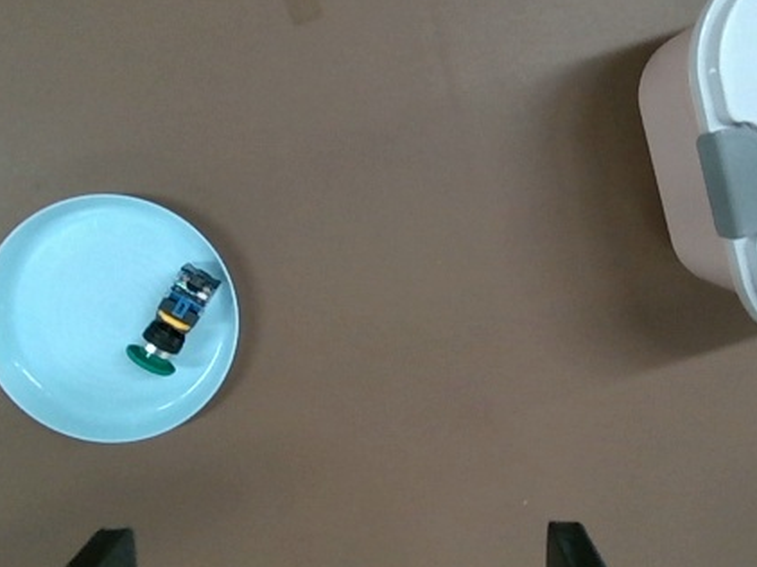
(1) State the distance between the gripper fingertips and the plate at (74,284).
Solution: 42.1 centimeters
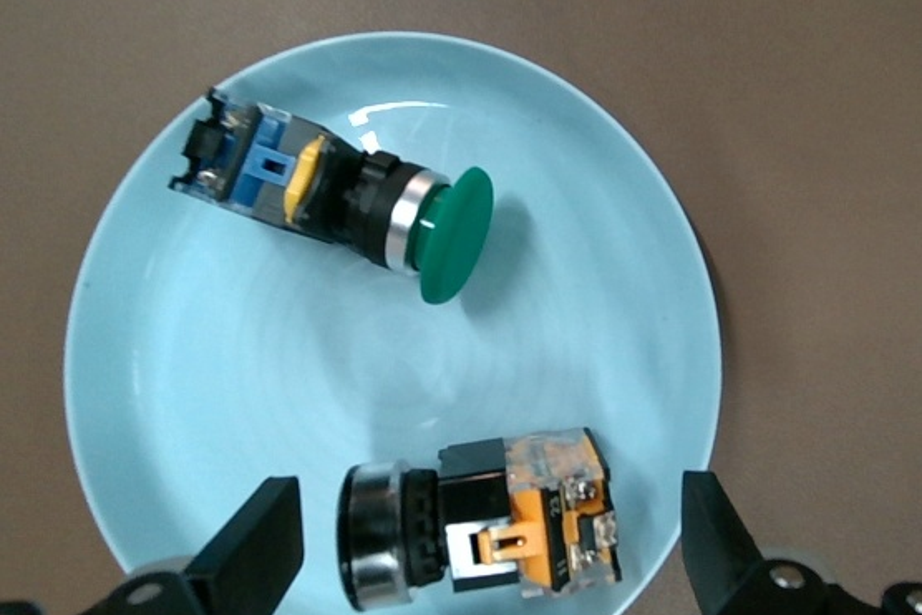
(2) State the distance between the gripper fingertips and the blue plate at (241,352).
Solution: 9.2 centimeters
